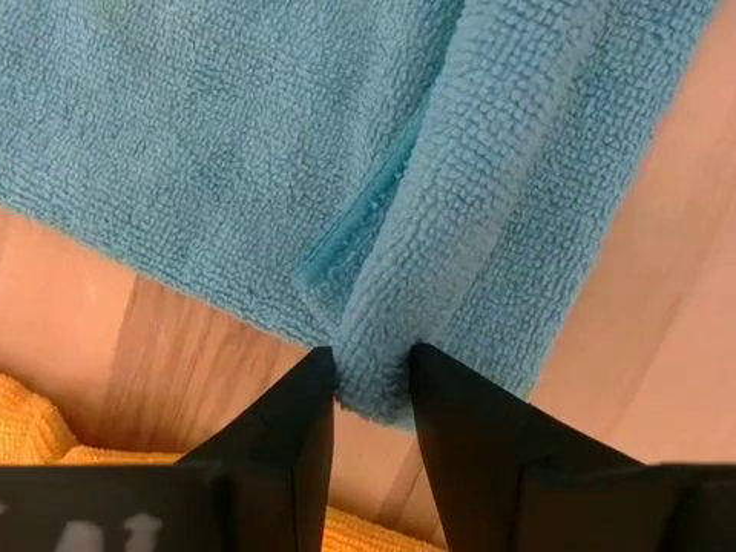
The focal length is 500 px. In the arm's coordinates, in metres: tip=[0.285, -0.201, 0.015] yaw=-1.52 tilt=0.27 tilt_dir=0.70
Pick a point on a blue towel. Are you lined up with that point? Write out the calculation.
Blue towel: pixel (351, 161)
Going straight down, the gripper lands at: (368, 366)
Offset right in the picture ~ -0.005 m
Offset up in the picture ~ 0.045 m
Picture right, in the arm's axes = (cos(yaw), sin(yaw)) = (cos(-1.52), sin(-1.52)) = (0.051, -0.999)
Picture up, in the arm's axes = (-sin(yaw), cos(yaw)) = (0.999, 0.051)
Move = offset right * picture right + offset up * picture up = -0.005 * (0.051, -0.999) + 0.045 * (0.999, 0.051) = (0.045, 0.007) m
New position = tip + move = (0.285, -0.201) + (0.045, 0.007) = (0.330, -0.194) m
Length of the move = sqrt(0.045**2 + 0.007**2) = 0.046 m
Lined up (within 0.02 m)? 0.046 >= 0.02, so no
